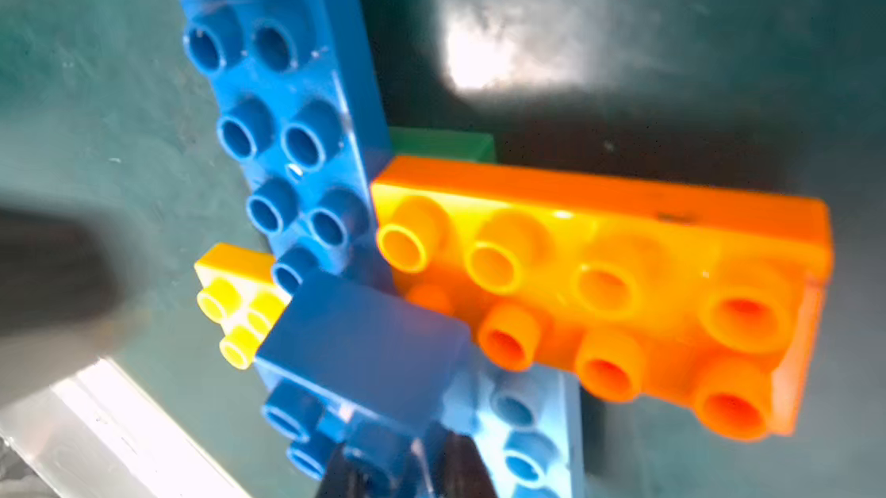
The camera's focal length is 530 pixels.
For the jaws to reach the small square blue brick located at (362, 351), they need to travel 0.1 in left, 1.0 in up and 0.1 in forward.
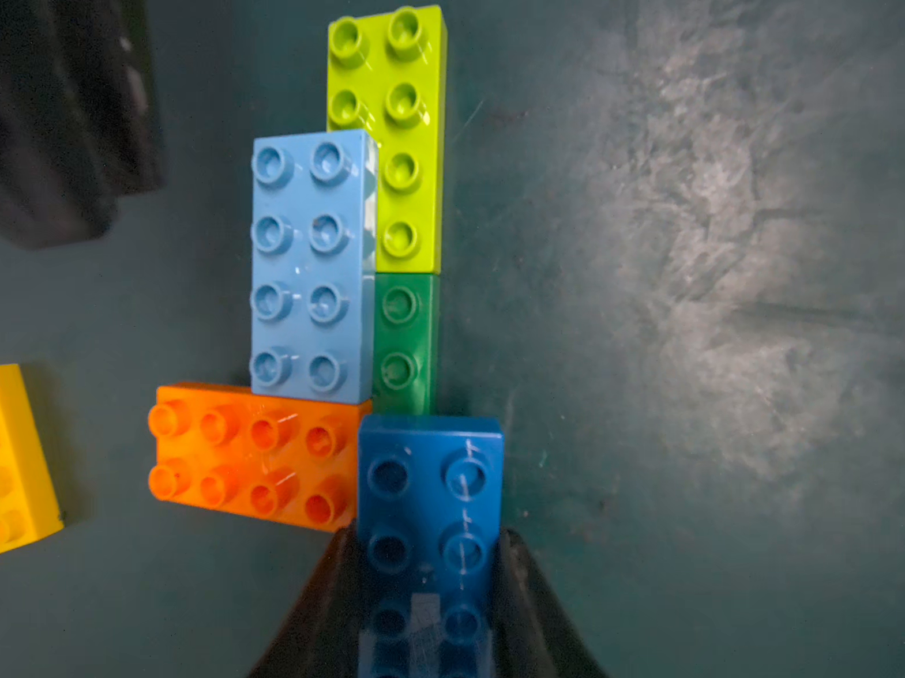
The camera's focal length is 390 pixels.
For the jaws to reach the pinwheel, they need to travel 1.1 in left, 2.4 in up and 1.0 in forward.
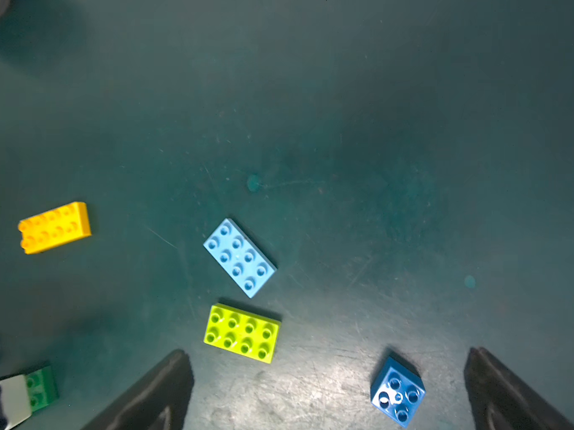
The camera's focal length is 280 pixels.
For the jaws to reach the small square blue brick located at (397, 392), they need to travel 2.6 in right, 5.7 in down and 3.3 in forward.
